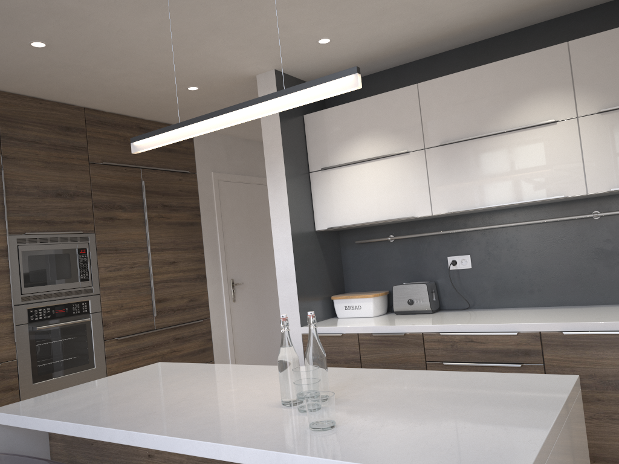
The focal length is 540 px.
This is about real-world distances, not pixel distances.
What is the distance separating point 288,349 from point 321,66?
92.8 inches

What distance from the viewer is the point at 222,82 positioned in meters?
3.58

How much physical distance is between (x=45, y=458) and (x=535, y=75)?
112 inches

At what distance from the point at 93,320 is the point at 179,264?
884 mm

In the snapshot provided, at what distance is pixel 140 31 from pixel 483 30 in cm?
193

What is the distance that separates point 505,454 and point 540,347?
1.69 meters

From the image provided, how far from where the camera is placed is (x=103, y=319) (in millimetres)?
3728

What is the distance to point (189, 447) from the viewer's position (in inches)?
53.8

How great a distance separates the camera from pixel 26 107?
3436 millimetres

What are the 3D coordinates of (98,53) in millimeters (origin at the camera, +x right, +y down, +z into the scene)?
(-1146, -972, 2917)

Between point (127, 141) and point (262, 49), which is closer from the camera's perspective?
point (262, 49)

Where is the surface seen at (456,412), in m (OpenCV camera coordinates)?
(0.37, 0.46, 1.36)

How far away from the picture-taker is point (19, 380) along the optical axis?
321 cm

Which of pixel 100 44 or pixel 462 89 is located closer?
pixel 100 44

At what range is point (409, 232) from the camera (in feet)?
11.8

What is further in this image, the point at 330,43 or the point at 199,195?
the point at 199,195

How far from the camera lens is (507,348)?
267 cm

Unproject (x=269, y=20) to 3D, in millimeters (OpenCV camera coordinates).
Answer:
(-201, -1078, 2727)

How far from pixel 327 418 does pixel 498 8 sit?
2.46 metres

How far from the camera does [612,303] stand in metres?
2.94

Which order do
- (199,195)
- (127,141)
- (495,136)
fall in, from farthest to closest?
1. (199,195)
2. (127,141)
3. (495,136)

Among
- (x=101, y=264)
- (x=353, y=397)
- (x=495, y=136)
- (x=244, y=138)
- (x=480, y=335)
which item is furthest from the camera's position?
(x=244, y=138)

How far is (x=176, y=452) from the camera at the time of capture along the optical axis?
139 cm
